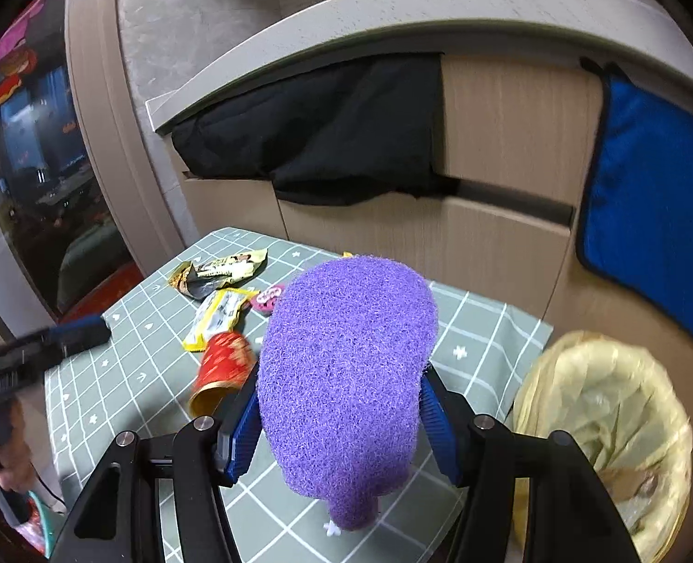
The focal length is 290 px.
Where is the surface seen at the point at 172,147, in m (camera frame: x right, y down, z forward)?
(-0.493, -0.390, 0.636)

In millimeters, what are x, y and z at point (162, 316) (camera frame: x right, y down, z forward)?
(-283, 52, 369)

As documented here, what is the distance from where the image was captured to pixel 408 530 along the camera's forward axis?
0.14 metres

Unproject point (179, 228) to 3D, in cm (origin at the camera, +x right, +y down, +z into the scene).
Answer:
(-53.1, -17.6, 78.9)

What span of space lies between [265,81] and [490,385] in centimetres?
46.8

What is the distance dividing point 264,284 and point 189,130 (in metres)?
0.42

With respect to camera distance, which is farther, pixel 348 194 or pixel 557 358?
pixel 348 194

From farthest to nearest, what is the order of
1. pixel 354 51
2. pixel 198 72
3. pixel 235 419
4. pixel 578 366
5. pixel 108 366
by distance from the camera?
pixel 198 72
pixel 108 366
pixel 354 51
pixel 578 366
pixel 235 419

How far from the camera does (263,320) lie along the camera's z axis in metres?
0.34

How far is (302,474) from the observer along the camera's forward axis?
0.265 ft

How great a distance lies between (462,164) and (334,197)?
0.586 ft

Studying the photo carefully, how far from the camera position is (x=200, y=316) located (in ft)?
1.05

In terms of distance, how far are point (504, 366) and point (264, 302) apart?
281mm

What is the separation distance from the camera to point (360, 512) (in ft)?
0.25

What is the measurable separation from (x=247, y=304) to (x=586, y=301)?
0.40 meters

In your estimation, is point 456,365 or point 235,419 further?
point 456,365

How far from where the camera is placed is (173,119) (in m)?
0.52

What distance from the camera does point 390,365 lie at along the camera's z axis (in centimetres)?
9.4

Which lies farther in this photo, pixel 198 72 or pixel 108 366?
pixel 198 72

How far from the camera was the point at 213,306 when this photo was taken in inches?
13.07

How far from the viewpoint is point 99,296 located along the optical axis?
1.32 metres

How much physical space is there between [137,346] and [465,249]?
455 mm

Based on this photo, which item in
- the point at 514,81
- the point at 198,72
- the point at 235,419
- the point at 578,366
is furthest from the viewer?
the point at 198,72
